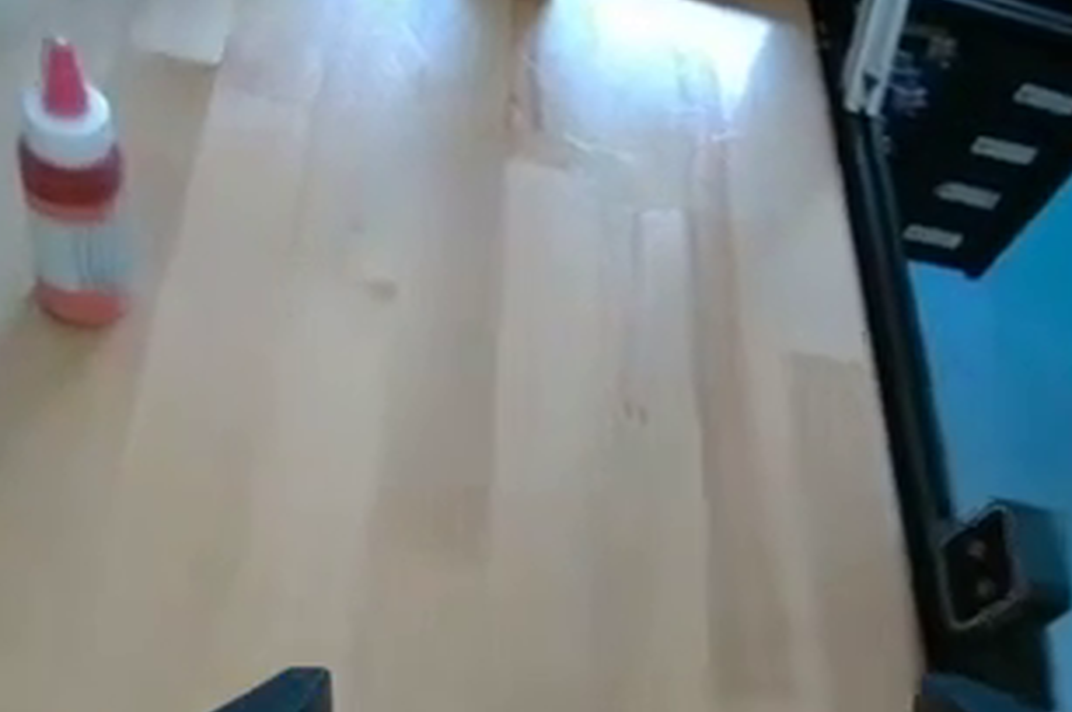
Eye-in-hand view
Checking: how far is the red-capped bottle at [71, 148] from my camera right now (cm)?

37.2

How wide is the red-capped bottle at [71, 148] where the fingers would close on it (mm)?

32

